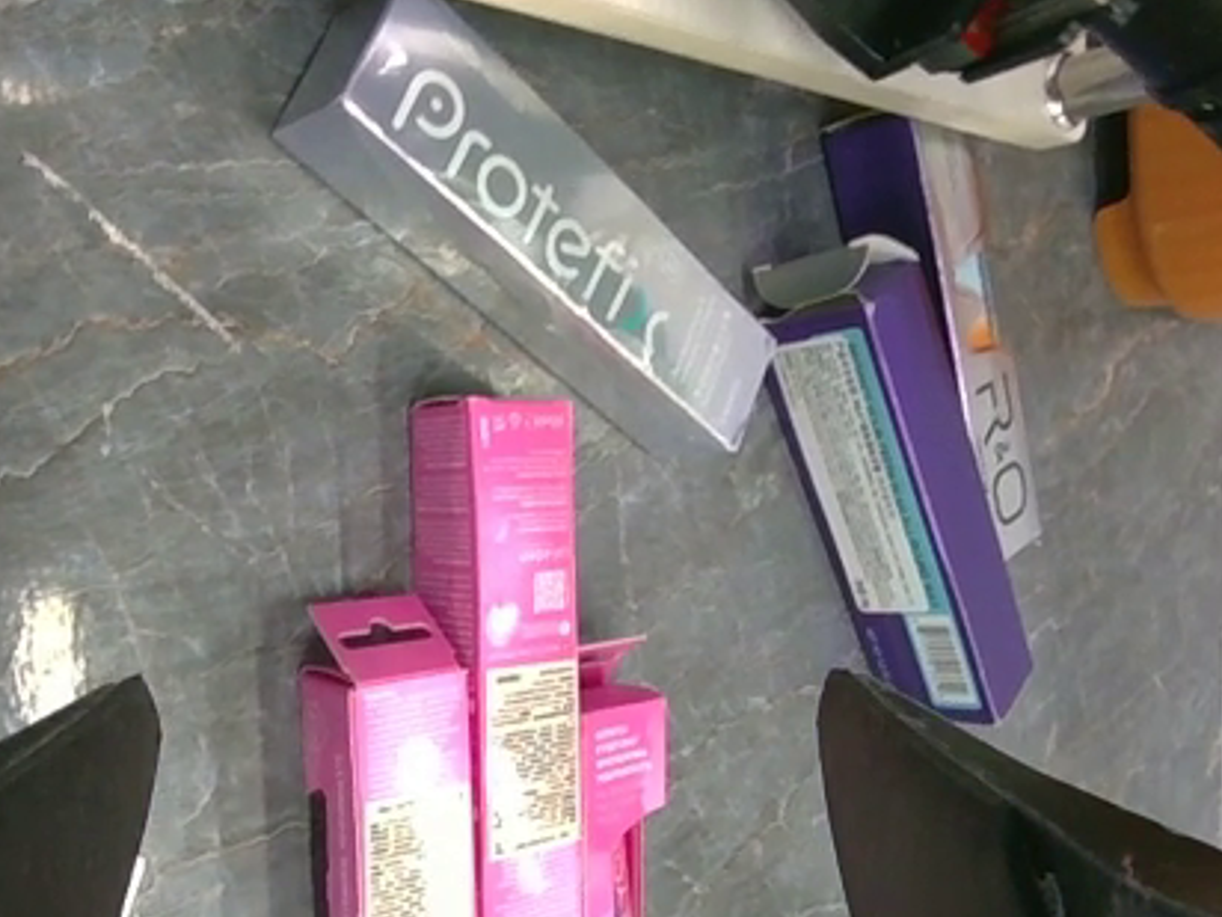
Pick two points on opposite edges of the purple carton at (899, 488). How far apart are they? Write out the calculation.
Real span ≈ 6.2 cm
Endpoints: (816, 511), (976, 467)
Apparent span = √((976 − 816)² + (511 − 467)²) = 166 px
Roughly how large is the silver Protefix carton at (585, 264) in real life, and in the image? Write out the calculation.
Real span ≈ 17.0 cm
Endpoints: (324, 42), (752, 405)
Apparent span = √((752 − 324)² + (405 − 42)²) = 561 px
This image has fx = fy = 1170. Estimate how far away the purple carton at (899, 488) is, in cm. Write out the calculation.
Depth = focal length × real span ÷ apparent span = 1170 × 6.2 ÷ 166 = 43.7 cm
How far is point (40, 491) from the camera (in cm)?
27.3
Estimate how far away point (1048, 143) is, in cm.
45.9
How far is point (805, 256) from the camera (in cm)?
41.2
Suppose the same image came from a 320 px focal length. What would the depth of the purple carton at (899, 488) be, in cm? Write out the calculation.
Depth = focal length × real span ÷ apparent span = 320 × 6.2 ÷ 166 = 12.0 cm
